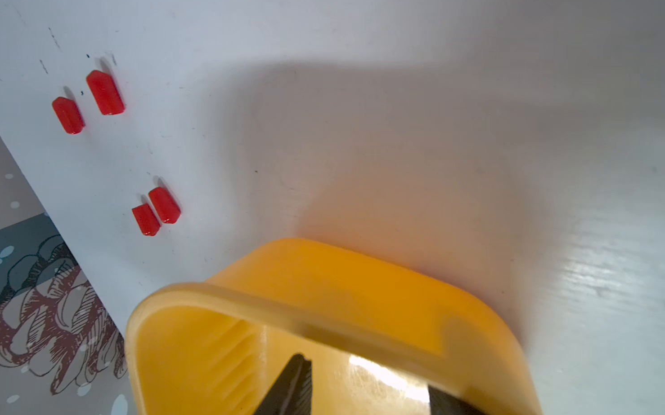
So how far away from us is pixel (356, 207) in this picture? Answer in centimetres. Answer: about 13.6 centimetres
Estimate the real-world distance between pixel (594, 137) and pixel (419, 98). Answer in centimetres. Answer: about 5.2 centimetres
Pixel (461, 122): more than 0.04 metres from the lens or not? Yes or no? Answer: yes
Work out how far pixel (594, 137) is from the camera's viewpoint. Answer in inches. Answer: about 3.0 inches
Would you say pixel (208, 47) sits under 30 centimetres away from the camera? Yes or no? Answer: yes
